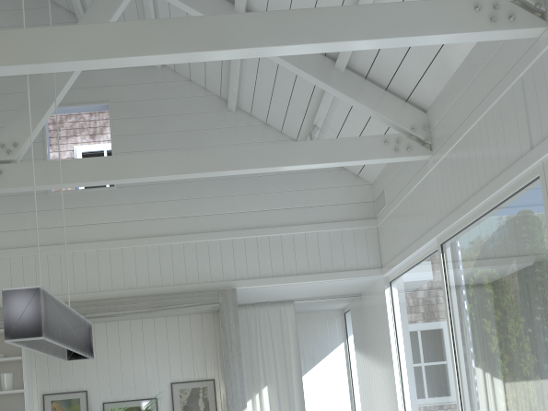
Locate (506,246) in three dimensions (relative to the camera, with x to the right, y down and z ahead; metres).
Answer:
(1.56, 0.28, 5.57)

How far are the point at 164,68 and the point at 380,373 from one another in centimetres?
432

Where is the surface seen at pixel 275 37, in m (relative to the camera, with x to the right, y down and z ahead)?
(0.01, -0.91, 4.61)

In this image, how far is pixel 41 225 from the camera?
8.88 metres

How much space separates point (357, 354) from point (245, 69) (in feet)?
14.4

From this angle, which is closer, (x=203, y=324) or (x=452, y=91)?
(x=452, y=91)

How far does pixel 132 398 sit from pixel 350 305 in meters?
3.56

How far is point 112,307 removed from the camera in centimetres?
864

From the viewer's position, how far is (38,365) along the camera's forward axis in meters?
8.84

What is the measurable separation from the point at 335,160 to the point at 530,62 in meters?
2.22

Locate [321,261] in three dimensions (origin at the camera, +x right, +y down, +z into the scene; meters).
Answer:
(0.53, 0.62, 9.04)

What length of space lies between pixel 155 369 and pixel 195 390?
516 mm

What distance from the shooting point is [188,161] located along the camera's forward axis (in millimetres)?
6801

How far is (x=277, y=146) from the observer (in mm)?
6897

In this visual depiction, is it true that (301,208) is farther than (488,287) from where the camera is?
Yes

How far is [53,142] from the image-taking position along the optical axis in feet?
41.6

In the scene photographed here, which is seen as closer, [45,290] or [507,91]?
[45,290]

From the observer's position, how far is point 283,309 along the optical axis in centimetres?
1023

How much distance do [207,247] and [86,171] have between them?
252cm

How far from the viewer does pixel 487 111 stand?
18.8ft

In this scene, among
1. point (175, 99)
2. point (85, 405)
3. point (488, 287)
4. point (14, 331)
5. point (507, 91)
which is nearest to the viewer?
point (14, 331)

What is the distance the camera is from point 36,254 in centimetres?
878

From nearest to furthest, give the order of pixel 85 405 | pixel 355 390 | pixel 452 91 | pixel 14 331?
pixel 14 331 < pixel 452 91 < pixel 85 405 < pixel 355 390
